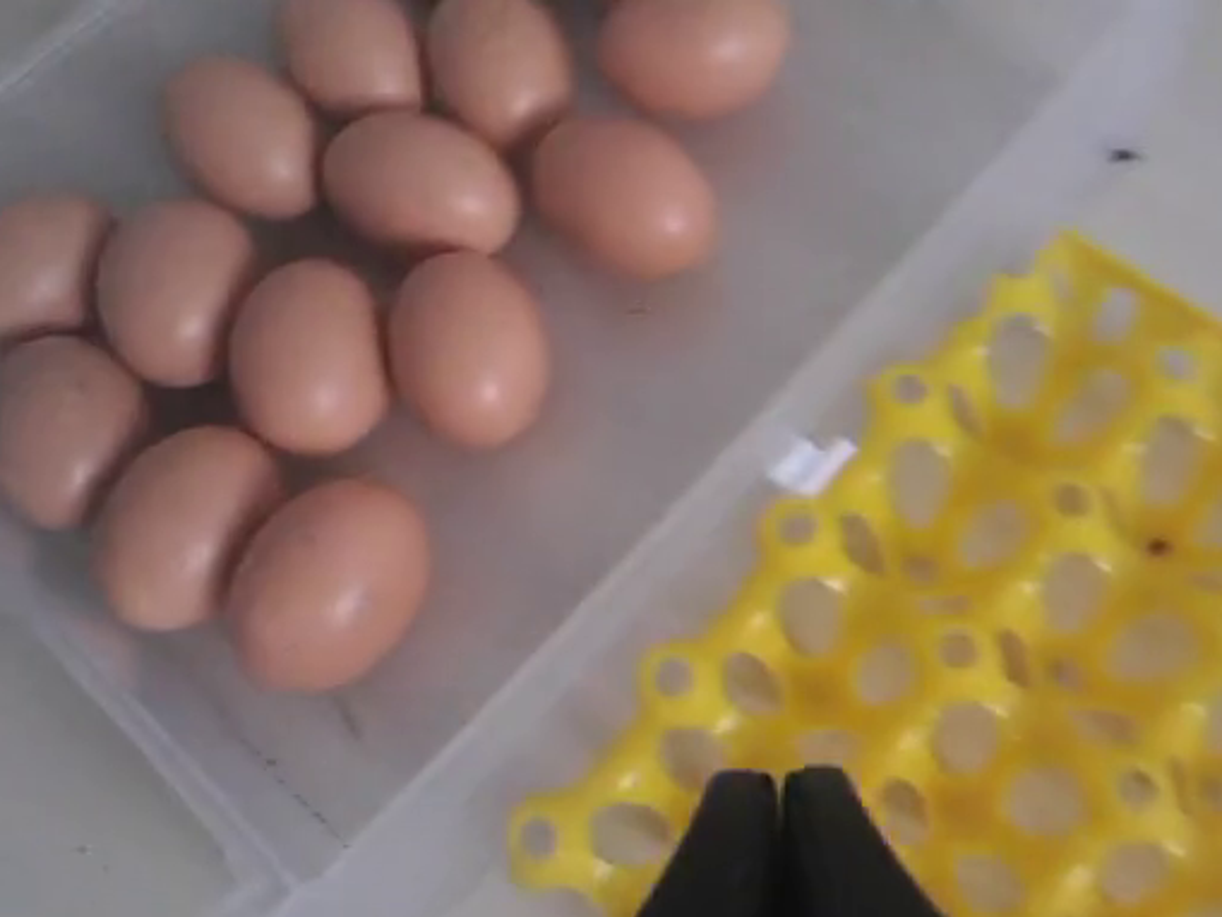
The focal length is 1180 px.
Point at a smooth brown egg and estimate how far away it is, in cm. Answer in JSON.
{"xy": [176, 265], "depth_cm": 32.0}
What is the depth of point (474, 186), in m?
0.327
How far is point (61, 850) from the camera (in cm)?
31.5
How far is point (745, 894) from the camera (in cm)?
9.1
